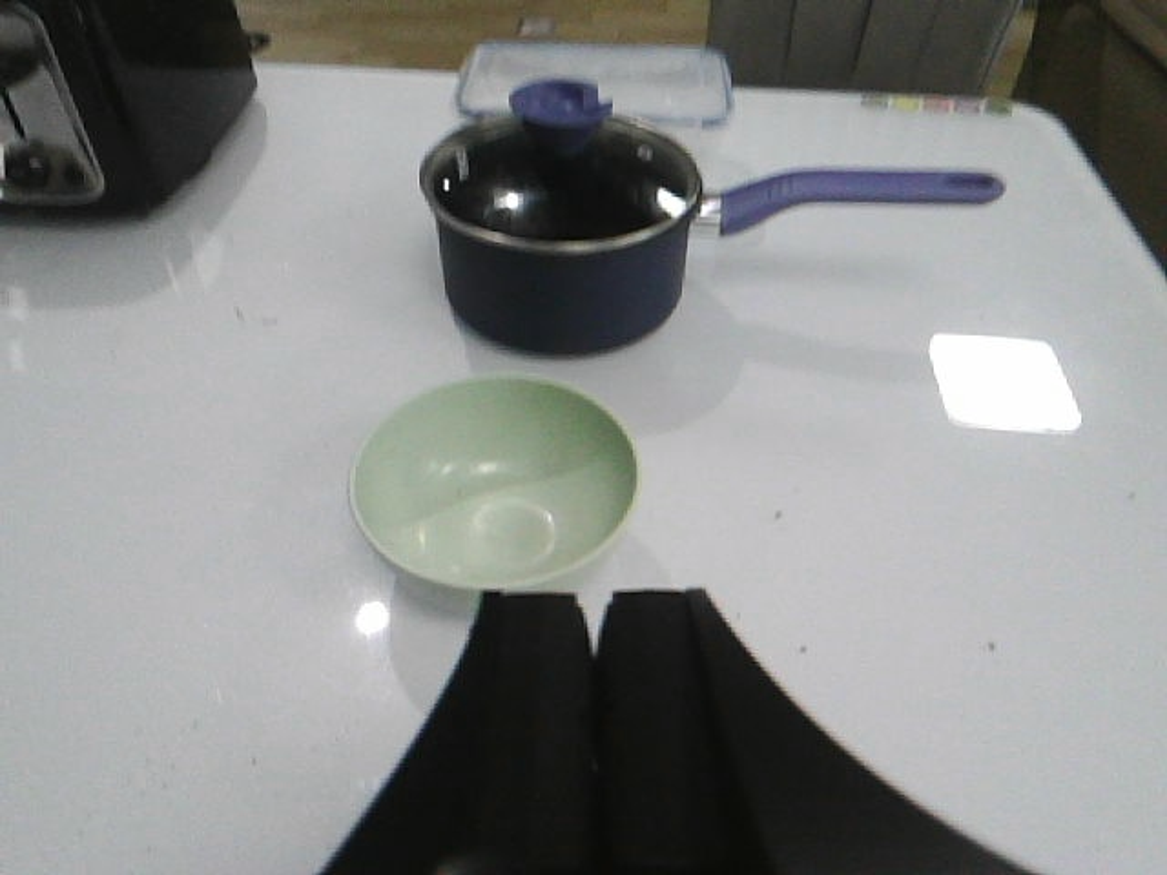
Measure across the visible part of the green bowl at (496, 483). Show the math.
Physical size: about 13.4 cm
Edge pixels: (351, 483), (637, 483)
Size in pixels = 637 - 351 = 286 px
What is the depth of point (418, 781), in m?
0.08
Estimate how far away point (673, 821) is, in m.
0.08
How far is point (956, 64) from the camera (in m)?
1.35
